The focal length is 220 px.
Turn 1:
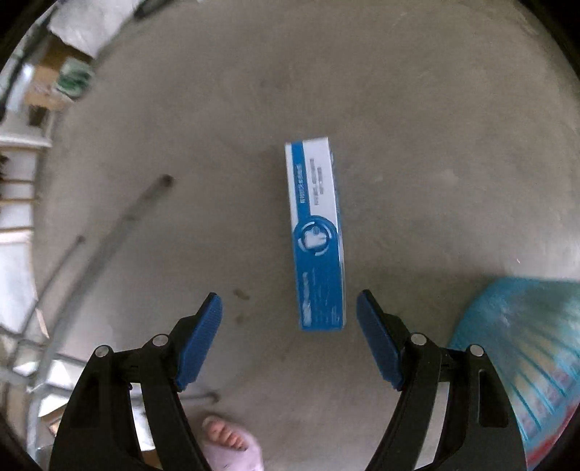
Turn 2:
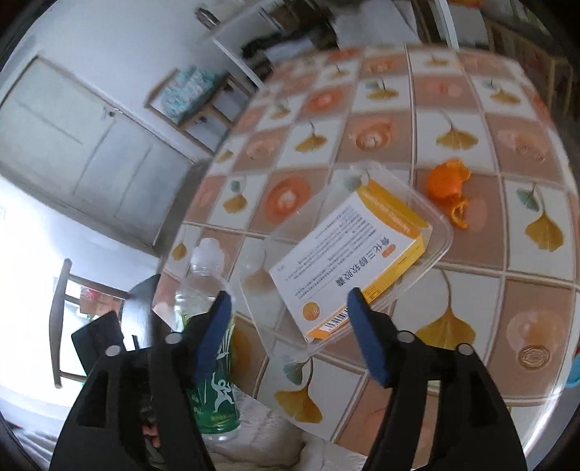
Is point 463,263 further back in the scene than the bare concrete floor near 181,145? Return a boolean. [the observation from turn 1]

False

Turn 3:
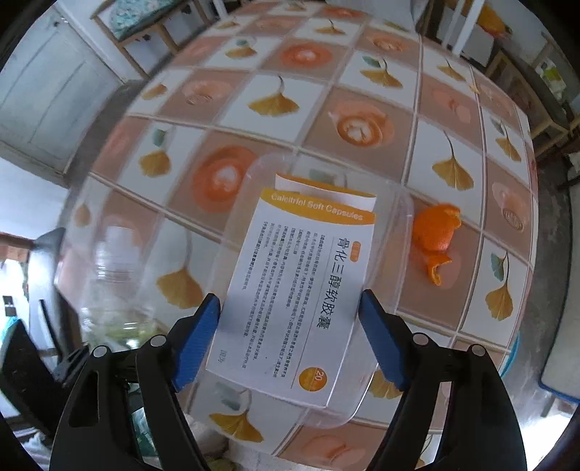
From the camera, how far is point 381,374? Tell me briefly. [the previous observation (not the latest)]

Around 6 cm.

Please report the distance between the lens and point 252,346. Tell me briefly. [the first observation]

26 cm.

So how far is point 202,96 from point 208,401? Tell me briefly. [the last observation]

35 cm

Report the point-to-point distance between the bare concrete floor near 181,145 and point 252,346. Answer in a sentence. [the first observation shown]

The distance is about 30 cm.

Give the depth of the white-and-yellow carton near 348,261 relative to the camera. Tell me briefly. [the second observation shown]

Around 17 cm.

